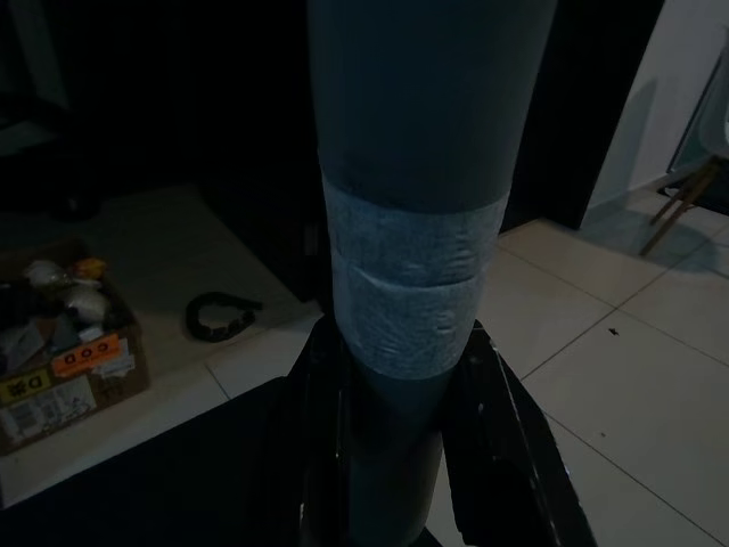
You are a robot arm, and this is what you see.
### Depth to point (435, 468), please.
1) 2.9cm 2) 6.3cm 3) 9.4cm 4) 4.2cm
3

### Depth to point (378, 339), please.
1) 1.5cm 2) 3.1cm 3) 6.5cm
3

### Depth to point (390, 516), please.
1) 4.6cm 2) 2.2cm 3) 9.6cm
3

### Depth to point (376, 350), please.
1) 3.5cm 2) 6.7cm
2

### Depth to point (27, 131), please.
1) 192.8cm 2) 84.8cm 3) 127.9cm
2

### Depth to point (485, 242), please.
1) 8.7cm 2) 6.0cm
2

